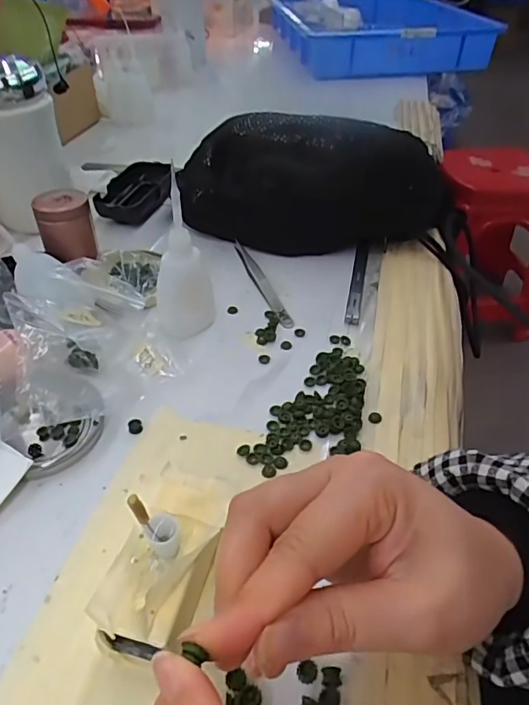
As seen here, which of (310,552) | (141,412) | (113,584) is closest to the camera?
(310,552)

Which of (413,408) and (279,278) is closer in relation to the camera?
(413,408)

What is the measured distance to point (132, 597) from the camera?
21.6 cm

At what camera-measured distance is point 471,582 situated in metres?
0.180

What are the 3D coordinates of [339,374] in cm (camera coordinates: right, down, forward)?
(5.2, 1.5, 35.9)

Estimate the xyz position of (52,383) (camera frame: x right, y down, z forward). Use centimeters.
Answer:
(-13.6, 2.0, 33.2)

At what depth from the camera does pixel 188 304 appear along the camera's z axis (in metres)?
0.381

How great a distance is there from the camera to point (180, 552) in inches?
9.18

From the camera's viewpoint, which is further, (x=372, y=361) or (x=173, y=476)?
(x=372, y=361)

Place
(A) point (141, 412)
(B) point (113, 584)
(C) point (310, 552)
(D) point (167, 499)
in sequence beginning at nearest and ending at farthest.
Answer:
(C) point (310, 552) → (B) point (113, 584) → (D) point (167, 499) → (A) point (141, 412)

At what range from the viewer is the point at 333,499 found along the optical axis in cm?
17.6

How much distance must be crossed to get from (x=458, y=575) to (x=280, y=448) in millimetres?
150

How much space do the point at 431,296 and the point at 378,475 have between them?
284 mm

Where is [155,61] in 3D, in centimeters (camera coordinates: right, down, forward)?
(-19.4, -51.5, 91.7)

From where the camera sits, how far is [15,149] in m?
0.474

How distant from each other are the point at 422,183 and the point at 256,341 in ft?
0.769

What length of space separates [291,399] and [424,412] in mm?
86

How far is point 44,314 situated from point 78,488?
111mm

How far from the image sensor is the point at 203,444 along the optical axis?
0.317m

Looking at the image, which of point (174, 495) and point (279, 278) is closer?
point (174, 495)

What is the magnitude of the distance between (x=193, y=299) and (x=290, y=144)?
0.191 m

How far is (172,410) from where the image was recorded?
13.07 inches

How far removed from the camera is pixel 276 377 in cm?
36.2
